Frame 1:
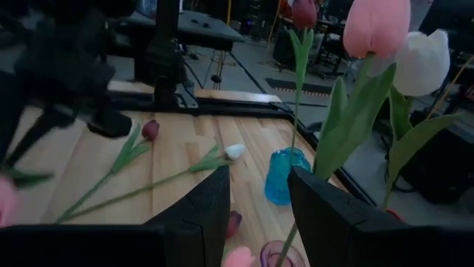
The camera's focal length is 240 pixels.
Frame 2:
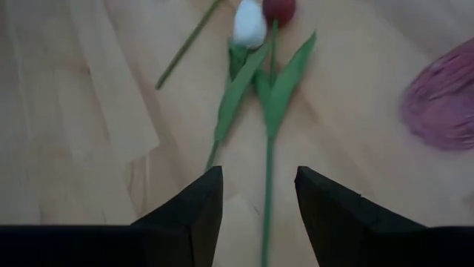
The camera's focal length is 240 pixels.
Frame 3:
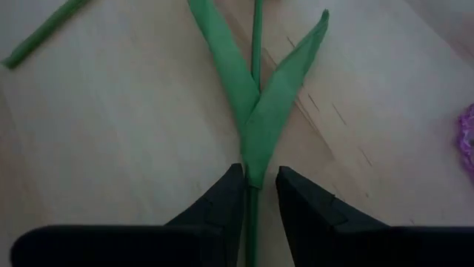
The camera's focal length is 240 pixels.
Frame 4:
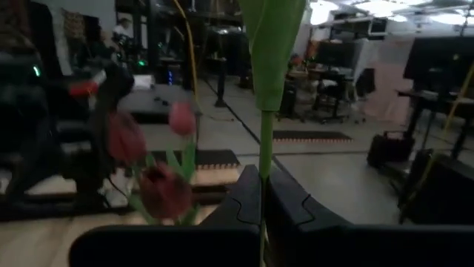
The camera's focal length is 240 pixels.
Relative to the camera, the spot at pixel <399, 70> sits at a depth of 441 cm.
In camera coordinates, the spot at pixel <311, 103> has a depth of 484 cm.
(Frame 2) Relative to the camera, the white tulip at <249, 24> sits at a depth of 23 cm.
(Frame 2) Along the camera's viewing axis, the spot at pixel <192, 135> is 23 cm out.
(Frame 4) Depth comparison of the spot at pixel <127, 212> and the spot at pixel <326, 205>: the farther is the spot at pixel <326, 205>.
